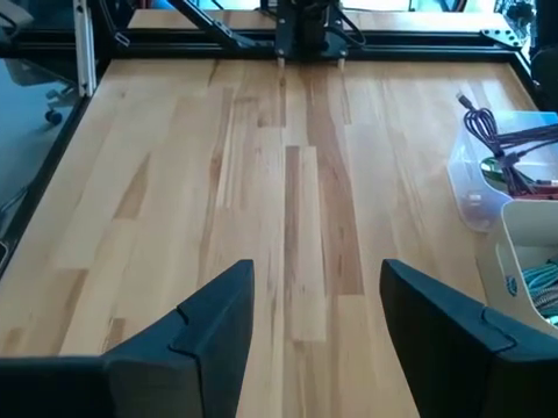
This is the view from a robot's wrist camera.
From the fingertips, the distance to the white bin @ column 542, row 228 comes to 41 cm.
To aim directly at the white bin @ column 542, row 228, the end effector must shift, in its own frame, down.
